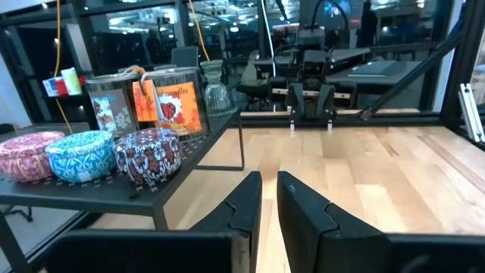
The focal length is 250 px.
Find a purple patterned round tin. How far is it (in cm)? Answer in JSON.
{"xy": [148, 148], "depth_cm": 22.0}
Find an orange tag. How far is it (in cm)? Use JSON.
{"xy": [145, 106], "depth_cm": 31.1}
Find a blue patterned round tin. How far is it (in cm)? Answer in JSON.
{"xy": [81, 154], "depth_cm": 23.5}
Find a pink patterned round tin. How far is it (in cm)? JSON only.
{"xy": [24, 160], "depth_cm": 24.5}
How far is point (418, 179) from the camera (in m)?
0.440
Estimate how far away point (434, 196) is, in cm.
38.9
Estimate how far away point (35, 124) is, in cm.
409.3
